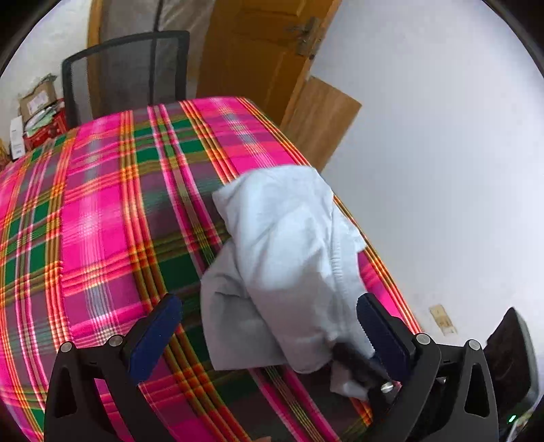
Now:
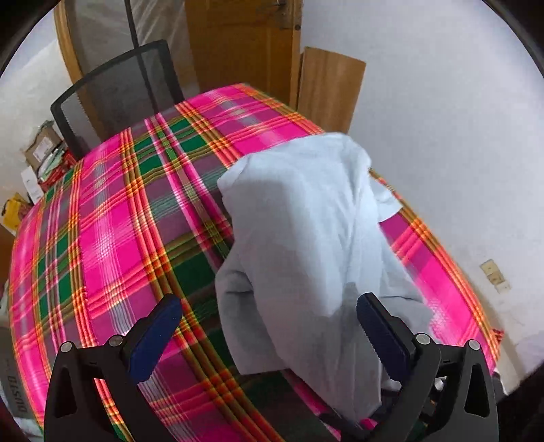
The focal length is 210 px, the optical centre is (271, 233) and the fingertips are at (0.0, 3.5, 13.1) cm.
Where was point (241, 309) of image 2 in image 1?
[225, 310]
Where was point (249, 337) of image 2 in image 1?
[230, 336]
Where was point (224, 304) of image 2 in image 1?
[213, 303]
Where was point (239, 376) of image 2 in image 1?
[212, 371]
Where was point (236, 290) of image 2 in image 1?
[224, 292]
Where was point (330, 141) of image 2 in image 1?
[314, 175]
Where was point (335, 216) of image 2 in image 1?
[316, 243]
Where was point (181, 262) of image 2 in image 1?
[167, 258]
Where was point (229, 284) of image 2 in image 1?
[220, 286]
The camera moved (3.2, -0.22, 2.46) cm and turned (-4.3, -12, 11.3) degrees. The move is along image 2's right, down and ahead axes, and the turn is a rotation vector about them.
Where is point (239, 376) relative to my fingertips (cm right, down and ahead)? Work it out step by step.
In image 1: (212, 371)
Lens distortion: noticeable, but triangulation still works here
Without the rotation = (212, 371) rotated by (4.3, 12, -11.3) degrees = (283, 351)
Shift in x = 283 - 239 = 44 px
Pixels from centre = 283 - 271 = 12 px
Depth = (focal length * move right - pixels from centre * move ahead) / shift = (210 * 3.2 - 12 * 2.46) / 44 = (672 - 29.52) / 44 = 642.48 / 44 = 14.6 cm
Right of the camera ~ -2.7 cm
Down from the camera ~ 12.0 cm
Offset = (right, down, depth) - fingertips = (-2.7, 12.0, 14.6) - (0.0, 3.5, 13.1) = (-2.7, 8.5, 1.5) cm
Between the fingers? no
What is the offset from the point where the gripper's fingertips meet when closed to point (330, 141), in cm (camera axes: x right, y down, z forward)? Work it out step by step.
In image 1: (314, 175)
Lens distortion: too large to triangulate
Estimated depth ~ 22.1 cm
Right of the camera ~ 6.9 cm
Down from the camera ~ -10.7 cm
Offset = (right, down, depth) - fingertips = (6.9, -10.7, 22.1) - (0.0, 3.5, 13.1) = (6.9, -14.2, 9.0) cm
Between the fingers? no
